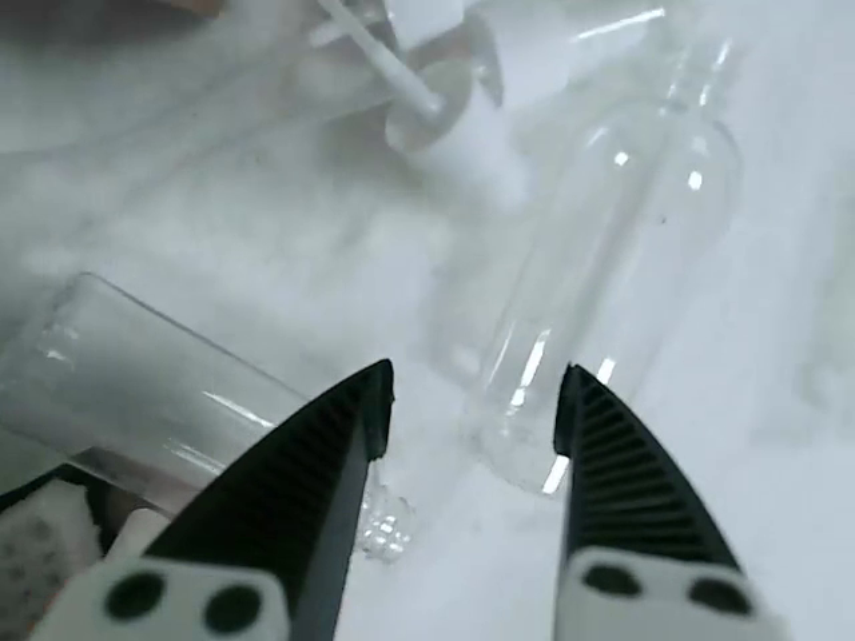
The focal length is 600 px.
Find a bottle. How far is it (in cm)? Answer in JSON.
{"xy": [639, 214], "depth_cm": 17.5}
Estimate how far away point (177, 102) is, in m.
0.154
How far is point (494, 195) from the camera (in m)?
0.169
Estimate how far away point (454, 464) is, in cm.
19.5
